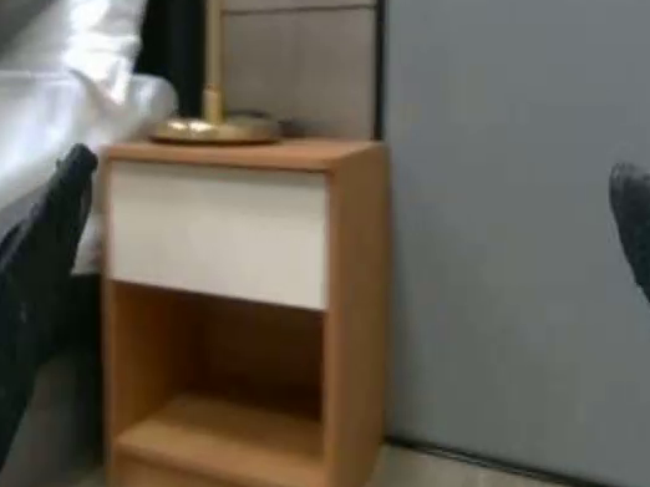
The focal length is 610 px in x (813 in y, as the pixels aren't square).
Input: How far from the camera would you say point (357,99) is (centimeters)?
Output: That's 109.0cm.
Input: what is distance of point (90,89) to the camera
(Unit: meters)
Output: About 0.934m from the camera.
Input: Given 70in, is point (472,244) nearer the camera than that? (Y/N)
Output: Y
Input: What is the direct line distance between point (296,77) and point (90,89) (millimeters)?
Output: The distance is about 376mm.
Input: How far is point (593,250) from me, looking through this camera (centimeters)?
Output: Roughly 97.5cm from the viewpoint.
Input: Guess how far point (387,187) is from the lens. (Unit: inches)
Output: It's roughly 42.5in from the lens.
